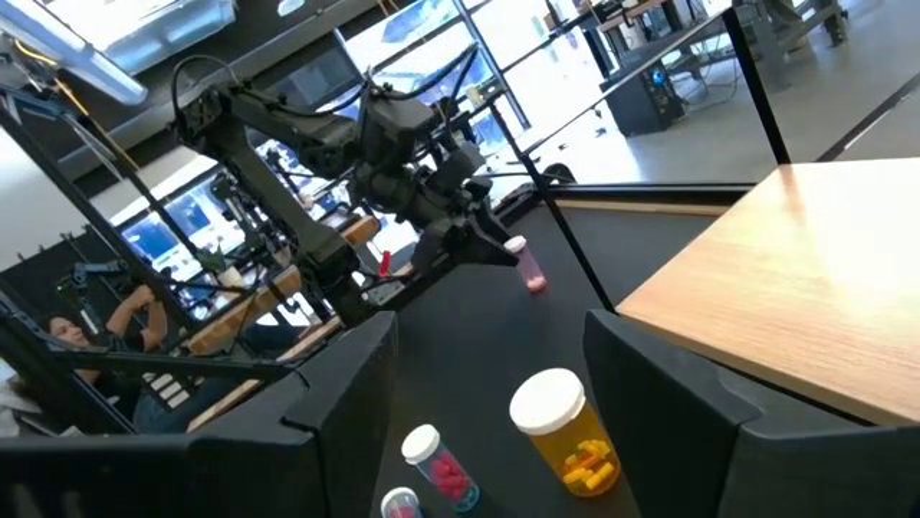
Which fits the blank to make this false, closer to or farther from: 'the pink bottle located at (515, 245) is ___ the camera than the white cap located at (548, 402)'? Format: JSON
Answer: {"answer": "closer to"}
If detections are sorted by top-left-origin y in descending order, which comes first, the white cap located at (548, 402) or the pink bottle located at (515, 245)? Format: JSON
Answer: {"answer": "the white cap"}
